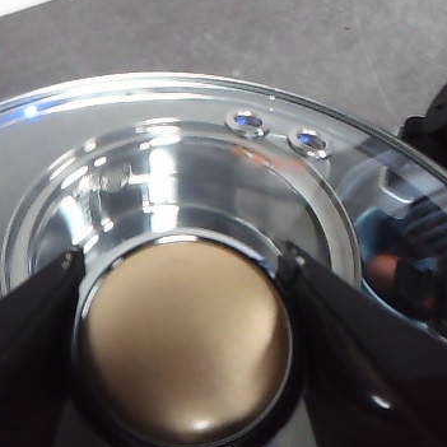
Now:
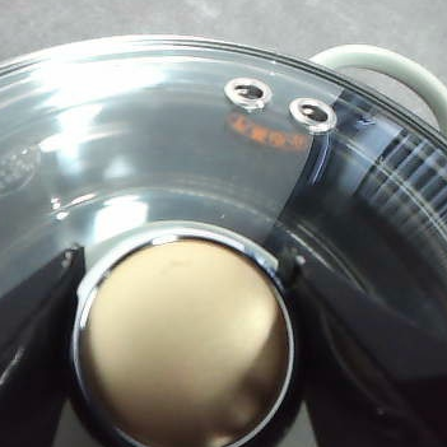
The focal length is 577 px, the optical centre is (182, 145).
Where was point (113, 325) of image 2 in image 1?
moved
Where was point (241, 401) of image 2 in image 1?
moved
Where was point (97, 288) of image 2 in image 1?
moved
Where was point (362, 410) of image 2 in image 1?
on the gripper
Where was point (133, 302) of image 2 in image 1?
moved
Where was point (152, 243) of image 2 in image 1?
moved
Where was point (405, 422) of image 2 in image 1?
on the gripper
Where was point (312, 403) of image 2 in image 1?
on the gripper
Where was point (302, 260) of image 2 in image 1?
on the gripper
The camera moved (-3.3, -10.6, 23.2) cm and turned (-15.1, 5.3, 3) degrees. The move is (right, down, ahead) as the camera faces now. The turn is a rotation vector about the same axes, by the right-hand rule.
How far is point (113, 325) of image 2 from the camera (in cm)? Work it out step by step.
In image 1: it moved, so can't triangulate
Depth by eye ~ 10.0 cm
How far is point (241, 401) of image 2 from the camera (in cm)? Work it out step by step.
In image 1: it moved, so can't triangulate
Depth by eye ~ 9.5 cm
